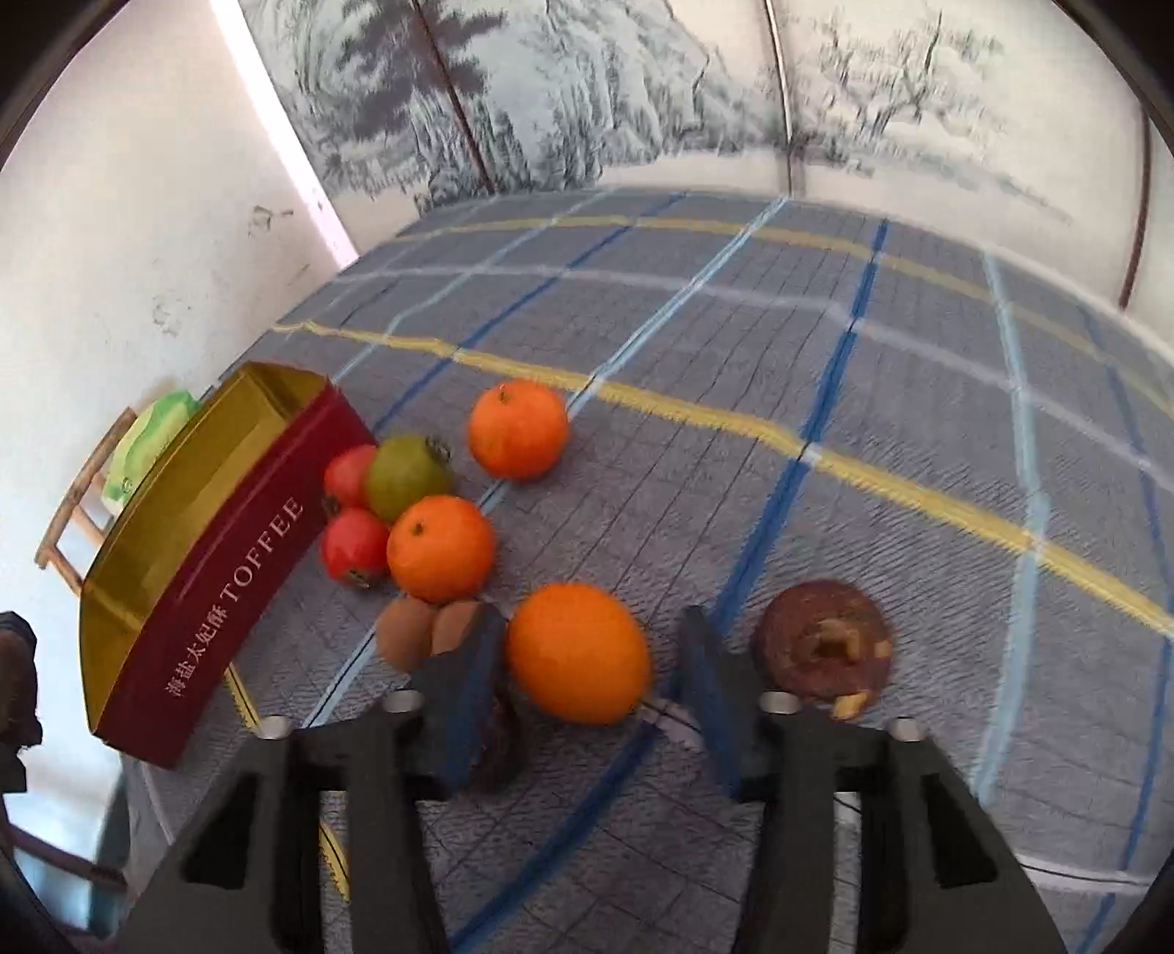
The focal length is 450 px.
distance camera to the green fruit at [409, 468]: 6 inches.
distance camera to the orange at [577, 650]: 4 inches.
